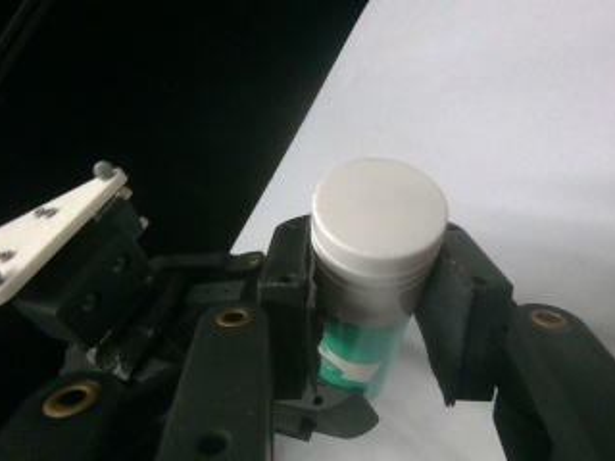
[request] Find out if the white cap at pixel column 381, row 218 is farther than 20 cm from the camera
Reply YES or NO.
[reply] NO
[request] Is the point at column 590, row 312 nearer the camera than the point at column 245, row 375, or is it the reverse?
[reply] The point at column 245, row 375
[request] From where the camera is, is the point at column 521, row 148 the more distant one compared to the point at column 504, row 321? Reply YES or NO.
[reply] YES
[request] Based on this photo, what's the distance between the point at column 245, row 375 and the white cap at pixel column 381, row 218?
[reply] 4.3 cm
